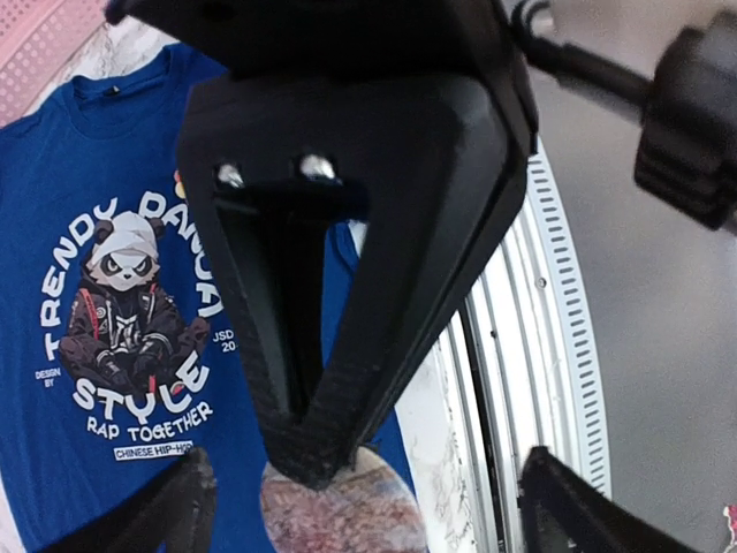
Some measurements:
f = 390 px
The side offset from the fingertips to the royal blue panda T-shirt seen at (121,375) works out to 226 millimetres to the left.
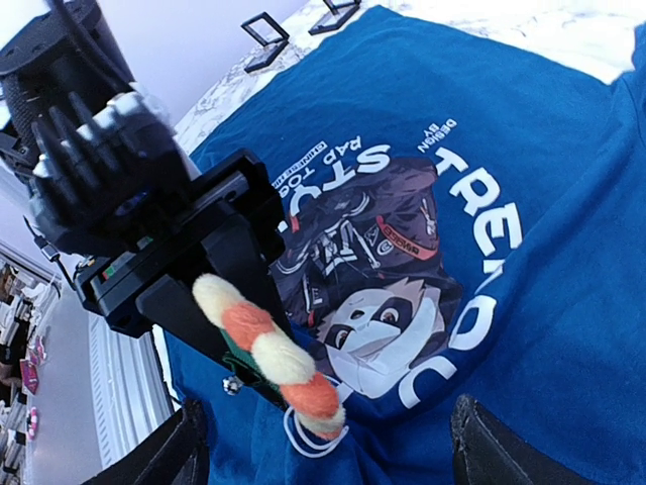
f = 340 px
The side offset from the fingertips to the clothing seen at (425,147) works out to 73 millimetres to the right.
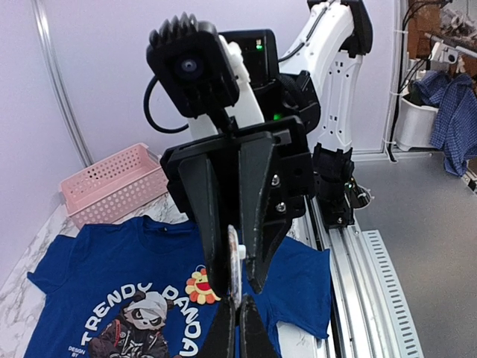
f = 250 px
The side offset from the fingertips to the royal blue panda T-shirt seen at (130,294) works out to 195 millimetres to the left.
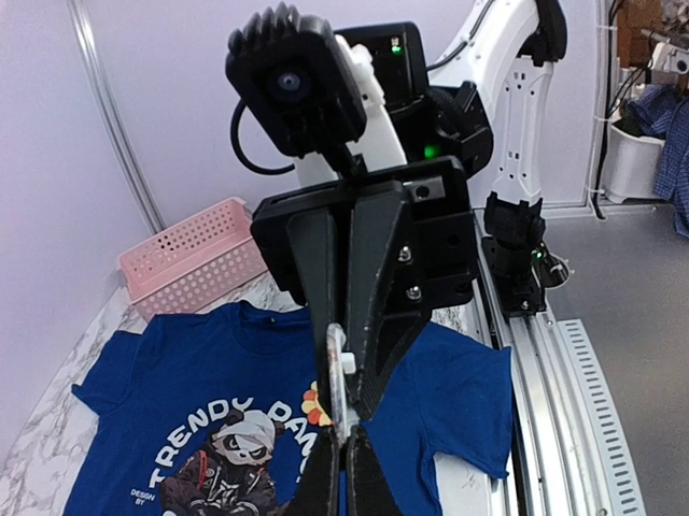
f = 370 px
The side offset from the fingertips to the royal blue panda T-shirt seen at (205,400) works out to 182 millimetres to the left.
